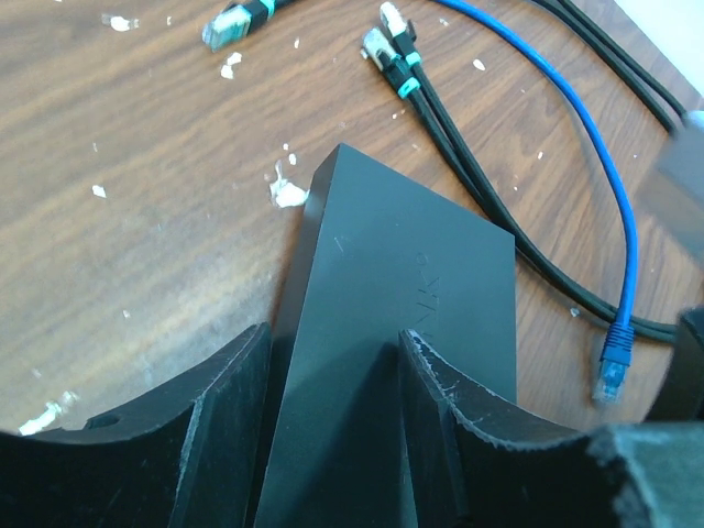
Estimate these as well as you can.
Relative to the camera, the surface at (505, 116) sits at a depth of 29 cm.
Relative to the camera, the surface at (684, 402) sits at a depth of 13 cm.
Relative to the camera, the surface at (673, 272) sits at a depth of 30 cm.
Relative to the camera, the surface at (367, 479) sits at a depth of 13 cm.
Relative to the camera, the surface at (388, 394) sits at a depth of 15 cm.
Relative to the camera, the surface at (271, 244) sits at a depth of 18 cm.
